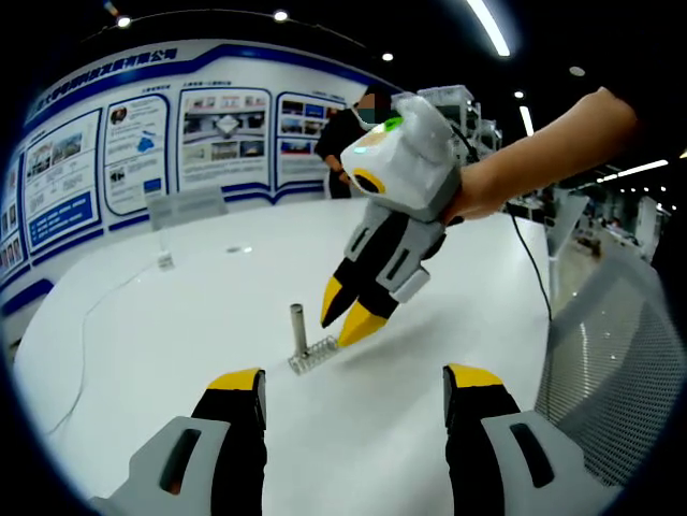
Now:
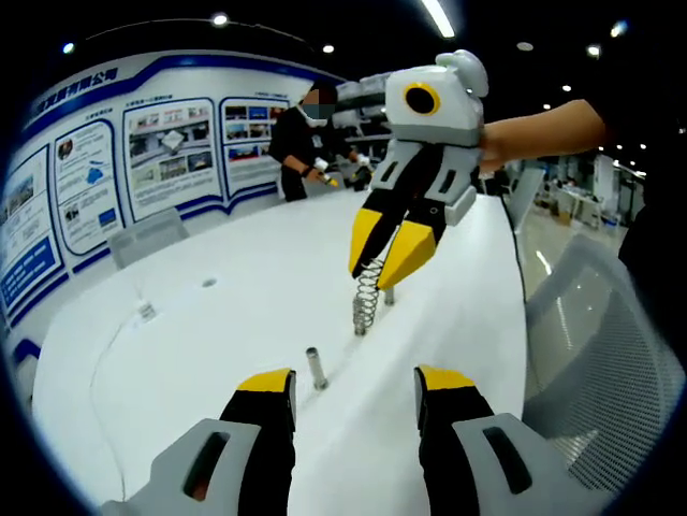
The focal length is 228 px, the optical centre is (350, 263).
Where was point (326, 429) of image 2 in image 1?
[291, 397]
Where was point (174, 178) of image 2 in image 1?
[224, 161]
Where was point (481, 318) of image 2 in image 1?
[498, 326]
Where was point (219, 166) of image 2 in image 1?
[270, 156]
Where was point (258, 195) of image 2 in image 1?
[305, 190]
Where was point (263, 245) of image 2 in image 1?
[295, 228]
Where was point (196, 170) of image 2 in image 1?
[247, 156]
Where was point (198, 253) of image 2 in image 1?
[232, 226]
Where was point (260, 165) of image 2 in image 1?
[311, 161]
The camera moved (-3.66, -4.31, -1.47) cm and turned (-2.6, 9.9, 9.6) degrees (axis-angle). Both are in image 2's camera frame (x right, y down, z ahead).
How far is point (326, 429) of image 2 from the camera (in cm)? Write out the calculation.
Match in image 1: (291, 397)
Lens distortion: too large to triangulate
Depth ≈ 17.6 cm
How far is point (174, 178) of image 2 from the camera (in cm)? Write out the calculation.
Match in image 1: (224, 161)
Lens distortion: too large to triangulate
Depth ≈ 147.9 cm
